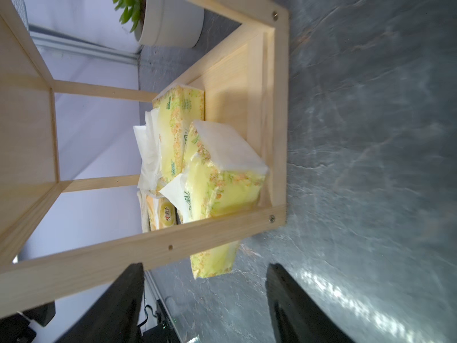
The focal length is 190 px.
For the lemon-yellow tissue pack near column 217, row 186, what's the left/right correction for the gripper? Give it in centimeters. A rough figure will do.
It comes to 1 cm to the right.
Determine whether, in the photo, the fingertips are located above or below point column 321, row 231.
The fingertips appear below point column 321, row 231 in the photo.
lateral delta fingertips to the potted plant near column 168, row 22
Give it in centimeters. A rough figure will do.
Approximately 5 cm to the left.
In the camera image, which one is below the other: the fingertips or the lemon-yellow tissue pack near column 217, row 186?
The fingertips appear below the lemon-yellow tissue pack near column 217, row 186 in the camera image.
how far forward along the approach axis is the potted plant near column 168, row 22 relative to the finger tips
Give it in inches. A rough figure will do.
9 in or so.
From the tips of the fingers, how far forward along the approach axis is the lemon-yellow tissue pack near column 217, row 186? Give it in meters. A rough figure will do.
That'd be 0.06 m.
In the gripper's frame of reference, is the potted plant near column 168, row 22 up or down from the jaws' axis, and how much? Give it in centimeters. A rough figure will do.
It's 13 cm up in the gripper's frame.
